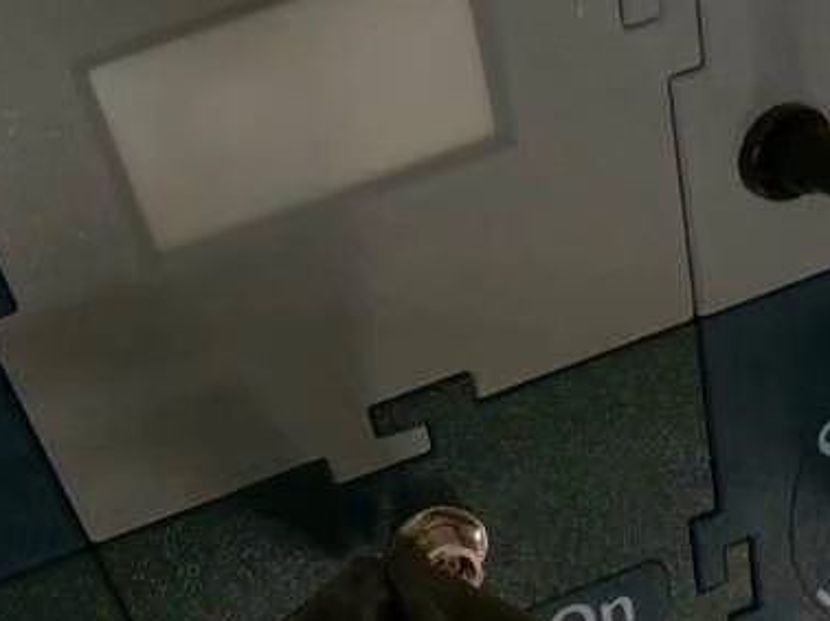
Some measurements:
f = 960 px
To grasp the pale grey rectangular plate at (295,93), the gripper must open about 1.0 inches.
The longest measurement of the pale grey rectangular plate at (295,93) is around 1.9 inches.
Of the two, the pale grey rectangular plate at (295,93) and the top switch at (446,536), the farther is the top switch.
